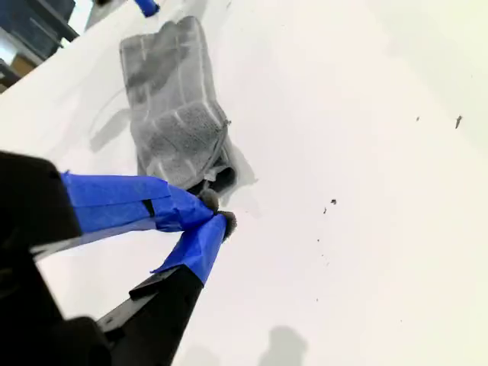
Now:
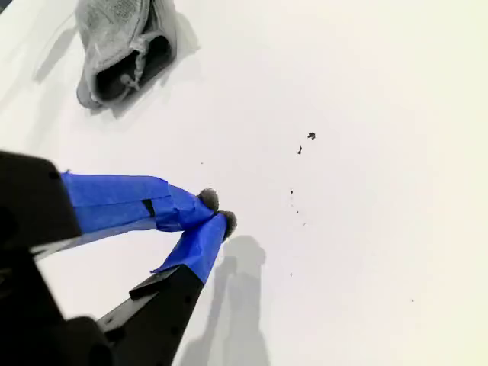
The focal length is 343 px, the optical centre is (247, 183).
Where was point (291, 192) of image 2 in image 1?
[318, 240]
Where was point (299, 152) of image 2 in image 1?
[324, 212]
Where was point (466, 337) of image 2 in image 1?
[434, 346]
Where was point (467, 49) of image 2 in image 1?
[442, 155]
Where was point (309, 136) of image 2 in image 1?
[332, 202]
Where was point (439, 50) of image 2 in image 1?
[424, 153]
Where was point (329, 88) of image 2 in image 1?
[346, 167]
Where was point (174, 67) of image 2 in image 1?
hidden
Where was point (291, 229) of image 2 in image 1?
[317, 267]
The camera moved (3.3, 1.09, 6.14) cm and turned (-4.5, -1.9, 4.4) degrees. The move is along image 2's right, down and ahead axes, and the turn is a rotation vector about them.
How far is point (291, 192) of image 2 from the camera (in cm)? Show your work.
Match in image 1: (318, 240)
Lens distortion: small
Corrected for the turn = (318, 240) rotated by (4.5, 1.9, -4.4) degrees = (332, 207)
Shift in x = 332 - 291 = 41 px
Pixels from centre = 332 - 247 = 85 px
Depth = (focal length × move right - pixels from centre × move ahead) / shift = (343 × 3.3 - 85 × 6.14) / 41 = (1131.9 - 521.9) / 41 = 610 / 41 = 14.9 cm
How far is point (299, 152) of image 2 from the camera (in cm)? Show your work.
Match in image 1: (324, 212)
Lens distortion: small
Corrected for the turn = (324, 212) rotated by (4.5, 1.9, -4.4) degrees = (337, 179)
Shift in x = 337 - 299 = 38 px
Pixels from centre = 337 - 247 = 90 px
Depth = (focal length × move right - pixels from centre × move ahead) / shift = (343 × 3.3 - 90 × 6.14) / 38 = (1131.9 - 552.6) / 38 = 579.3 / 38 = 15.2 cm
